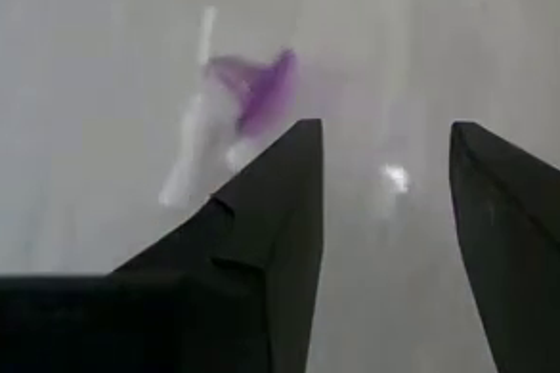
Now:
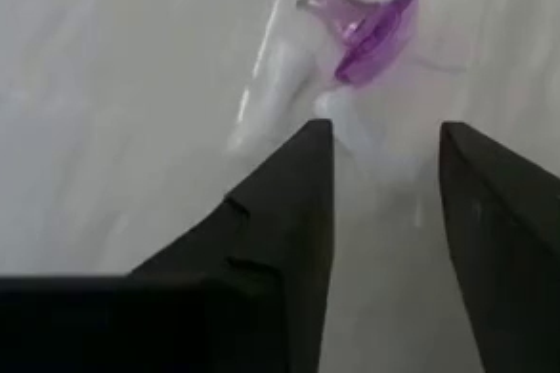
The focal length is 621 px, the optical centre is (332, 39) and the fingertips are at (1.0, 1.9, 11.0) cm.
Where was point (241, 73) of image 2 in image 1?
[166, 131]
